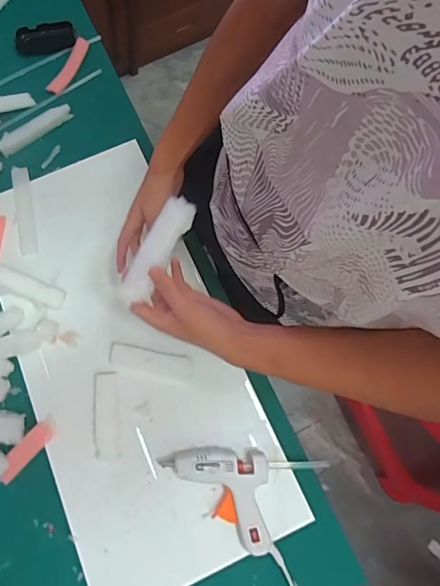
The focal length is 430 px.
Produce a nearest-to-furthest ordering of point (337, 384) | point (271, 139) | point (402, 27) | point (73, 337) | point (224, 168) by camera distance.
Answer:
point (402, 27), point (271, 139), point (337, 384), point (224, 168), point (73, 337)

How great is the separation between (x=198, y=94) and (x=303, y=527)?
1.891ft

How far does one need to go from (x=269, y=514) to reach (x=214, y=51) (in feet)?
1.93

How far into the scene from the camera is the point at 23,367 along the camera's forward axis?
2.036ft

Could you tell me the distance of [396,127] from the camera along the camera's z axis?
0.25 metres

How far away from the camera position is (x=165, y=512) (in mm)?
655

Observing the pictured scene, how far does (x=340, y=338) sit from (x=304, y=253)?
0.412ft

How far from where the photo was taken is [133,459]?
65.0cm

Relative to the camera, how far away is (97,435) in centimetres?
64.2

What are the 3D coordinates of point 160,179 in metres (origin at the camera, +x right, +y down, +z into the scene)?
(-0.078, -0.153, 0.536)

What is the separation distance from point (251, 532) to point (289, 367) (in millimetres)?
279

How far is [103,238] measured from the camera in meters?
0.67

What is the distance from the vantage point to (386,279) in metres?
0.33

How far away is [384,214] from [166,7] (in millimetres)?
1296

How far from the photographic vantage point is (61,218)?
0.66m

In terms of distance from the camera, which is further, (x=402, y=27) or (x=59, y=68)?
(x=59, y=68)

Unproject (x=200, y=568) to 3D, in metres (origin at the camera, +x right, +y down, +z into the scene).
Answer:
(-0.038, 0.334, 0.660)

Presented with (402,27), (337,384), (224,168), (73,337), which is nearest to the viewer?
(402,27)

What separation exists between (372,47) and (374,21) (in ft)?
0.05

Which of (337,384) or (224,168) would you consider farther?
(224,168)

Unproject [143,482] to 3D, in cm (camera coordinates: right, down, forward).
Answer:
(-11.4, 24.0, 65.1)

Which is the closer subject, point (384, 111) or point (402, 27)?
point (402, 27)

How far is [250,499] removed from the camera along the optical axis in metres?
0.65
